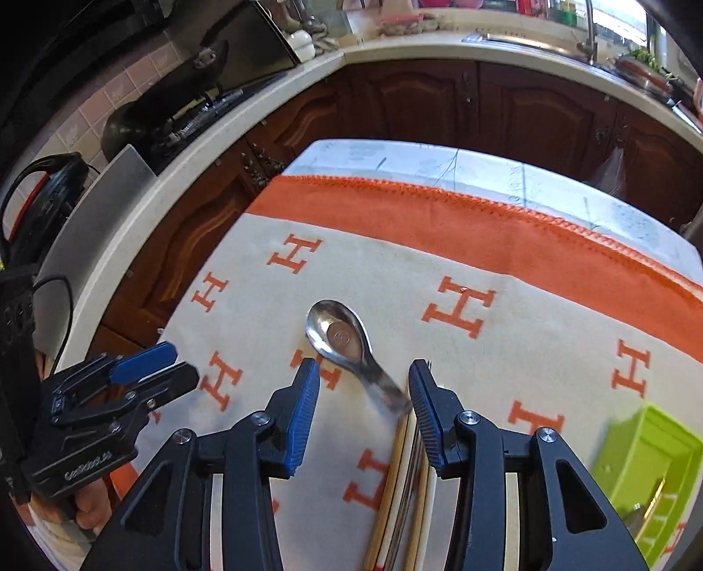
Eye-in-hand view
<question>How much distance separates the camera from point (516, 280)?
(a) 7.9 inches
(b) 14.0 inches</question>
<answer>a</answer>
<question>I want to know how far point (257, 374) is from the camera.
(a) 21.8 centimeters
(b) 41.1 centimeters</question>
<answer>a</answer>
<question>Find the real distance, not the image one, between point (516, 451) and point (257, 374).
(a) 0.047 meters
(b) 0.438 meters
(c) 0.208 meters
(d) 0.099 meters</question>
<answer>c</answer>
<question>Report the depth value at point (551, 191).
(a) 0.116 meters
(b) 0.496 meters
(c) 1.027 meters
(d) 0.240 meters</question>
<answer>d</answer>
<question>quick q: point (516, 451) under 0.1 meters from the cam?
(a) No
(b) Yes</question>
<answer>b</answer>
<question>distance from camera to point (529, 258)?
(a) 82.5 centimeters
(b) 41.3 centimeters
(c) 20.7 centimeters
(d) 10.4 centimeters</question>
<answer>c</answer>
